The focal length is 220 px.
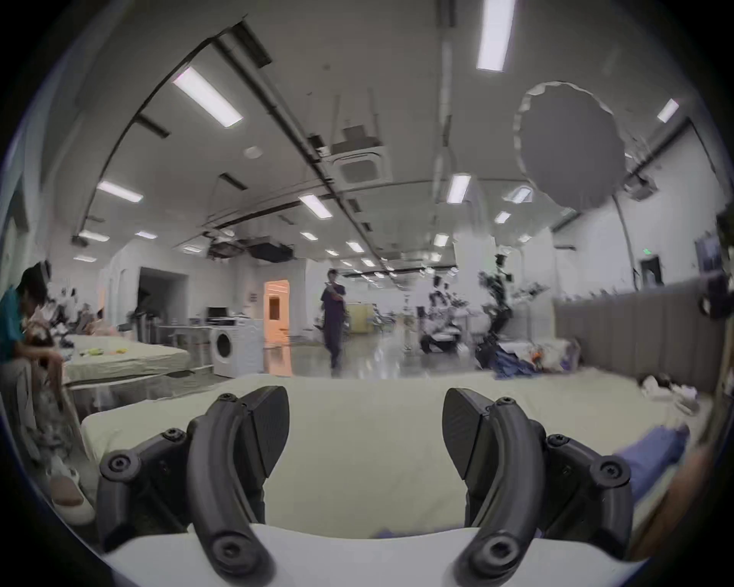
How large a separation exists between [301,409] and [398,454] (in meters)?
0.624

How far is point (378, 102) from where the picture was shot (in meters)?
2.174

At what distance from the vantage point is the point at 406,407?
936 mm

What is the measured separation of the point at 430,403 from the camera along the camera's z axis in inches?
37.40

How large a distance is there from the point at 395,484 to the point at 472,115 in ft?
12.873

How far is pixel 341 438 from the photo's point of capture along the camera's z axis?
626mm

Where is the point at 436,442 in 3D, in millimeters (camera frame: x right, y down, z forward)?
(210, 452, 541)

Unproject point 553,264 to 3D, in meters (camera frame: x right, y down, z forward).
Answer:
(2.523, -0.410, 2.223)

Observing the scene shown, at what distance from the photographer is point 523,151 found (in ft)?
3.356

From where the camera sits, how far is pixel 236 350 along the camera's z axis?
2553 mm

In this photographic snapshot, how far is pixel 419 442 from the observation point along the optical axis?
560mm

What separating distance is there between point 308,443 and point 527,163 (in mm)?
1950

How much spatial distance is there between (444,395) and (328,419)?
2.069 feet

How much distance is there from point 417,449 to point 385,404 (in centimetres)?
49.7

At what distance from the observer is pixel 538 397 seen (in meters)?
0.675

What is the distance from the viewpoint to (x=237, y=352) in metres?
2.555

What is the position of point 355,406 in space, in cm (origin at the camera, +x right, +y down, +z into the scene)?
(-5.8, 56.6, 100.0)
